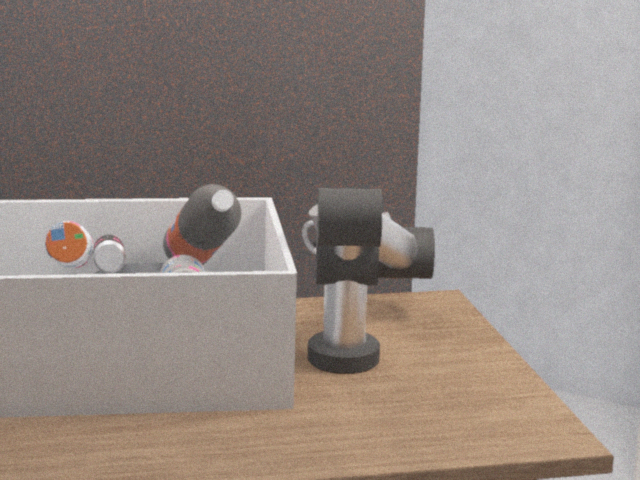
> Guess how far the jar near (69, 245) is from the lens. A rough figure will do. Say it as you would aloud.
two hundred thirty-five centimetres
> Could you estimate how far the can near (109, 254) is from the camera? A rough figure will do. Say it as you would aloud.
two hundred forty-one centimetres
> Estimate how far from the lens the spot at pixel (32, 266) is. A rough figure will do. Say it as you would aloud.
two hundred fifty-five centimetres
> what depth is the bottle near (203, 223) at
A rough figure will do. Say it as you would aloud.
two hundred twenty-eight centimetres
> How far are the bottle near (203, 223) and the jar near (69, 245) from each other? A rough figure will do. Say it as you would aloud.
twenty-four centimetres
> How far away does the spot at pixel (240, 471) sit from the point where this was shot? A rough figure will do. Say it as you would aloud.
two hundred six centimetres
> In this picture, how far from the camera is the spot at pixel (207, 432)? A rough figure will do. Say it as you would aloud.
two hundred eighteen centimetres
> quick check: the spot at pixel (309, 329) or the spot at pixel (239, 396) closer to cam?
the spot at pixel (239, 396)
